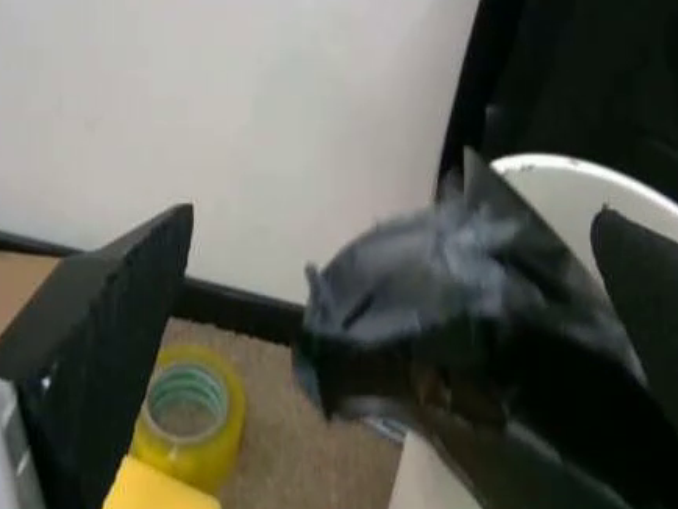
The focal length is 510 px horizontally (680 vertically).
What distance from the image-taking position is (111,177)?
0.591 metres

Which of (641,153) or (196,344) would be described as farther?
(196,344)

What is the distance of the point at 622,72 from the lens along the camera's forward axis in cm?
49.3

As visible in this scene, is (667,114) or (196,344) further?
(196,344)

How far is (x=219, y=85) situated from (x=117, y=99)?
114 mm

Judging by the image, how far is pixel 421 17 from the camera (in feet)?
1.695

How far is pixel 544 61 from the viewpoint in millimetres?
479

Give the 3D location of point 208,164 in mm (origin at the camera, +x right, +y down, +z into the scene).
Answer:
(-150, -78, 584)

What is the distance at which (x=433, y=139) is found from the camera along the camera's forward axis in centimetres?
57.1

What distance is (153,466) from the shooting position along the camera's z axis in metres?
0.491

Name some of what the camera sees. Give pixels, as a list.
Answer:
- bag [461,297]

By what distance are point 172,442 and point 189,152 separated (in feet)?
0.784

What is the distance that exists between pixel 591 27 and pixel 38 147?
601 mm

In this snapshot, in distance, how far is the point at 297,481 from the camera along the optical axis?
0.558m

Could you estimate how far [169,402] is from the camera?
564 millimetres

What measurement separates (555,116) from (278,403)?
0.396 meters

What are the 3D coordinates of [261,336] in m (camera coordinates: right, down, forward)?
(-0.100, 0.080, 0.670)

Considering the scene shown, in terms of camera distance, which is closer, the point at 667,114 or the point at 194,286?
the point at 667,114
